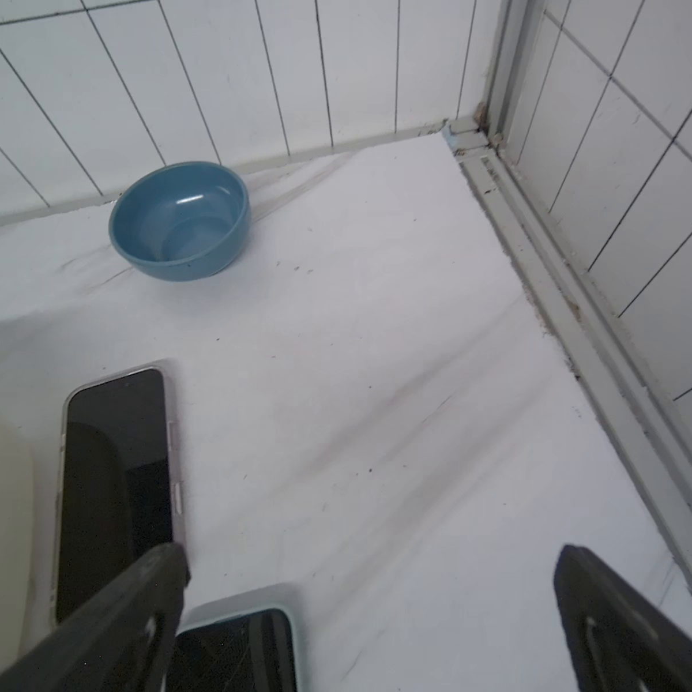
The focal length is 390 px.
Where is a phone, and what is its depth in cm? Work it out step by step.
Position in the image: (118, 500)
Edges: (59, 492), (180, 497)
Size in pixels = √((180 − 59)² + (497 − 492)²) = 121 px
Real size ≈ 8.0 cm
Distance from the camera = focal length × real size / size in pixels = 390 × 8.0 / 121 = 25.8 cm
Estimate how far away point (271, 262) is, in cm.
35.7
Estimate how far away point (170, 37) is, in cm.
34.4
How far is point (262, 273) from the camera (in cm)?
35.1
